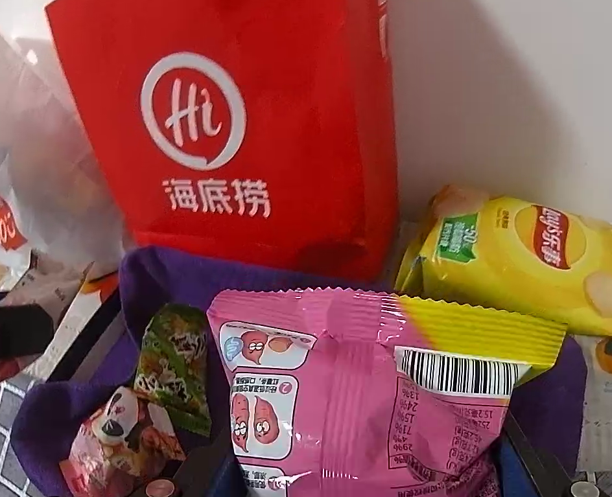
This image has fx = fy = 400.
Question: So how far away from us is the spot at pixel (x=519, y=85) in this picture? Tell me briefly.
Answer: Measured from the camera, the spot at pixel (x=519, y=85) is 257 mm away.

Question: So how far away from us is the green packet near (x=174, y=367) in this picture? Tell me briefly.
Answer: Measured from the camera, the green packet near (x=174, y=367) is 229 mm away.

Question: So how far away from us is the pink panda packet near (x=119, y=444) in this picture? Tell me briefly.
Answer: Measured from the camera, the pink panda packet near (x=119, y=444) is 184 mm away.

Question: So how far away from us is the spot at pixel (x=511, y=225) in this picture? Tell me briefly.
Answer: Measured from the camera, the spot at pixel (x=511, y=225) is 268 mm away.

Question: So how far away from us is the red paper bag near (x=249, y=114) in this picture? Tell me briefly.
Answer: Measured from the camera, the red paper bag near (x=249, y=114) is 228 mm away.

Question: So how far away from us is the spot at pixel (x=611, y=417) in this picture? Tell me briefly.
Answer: Measured from the camera, the spot at pixel (x=611, y=417) is 181 mm away.

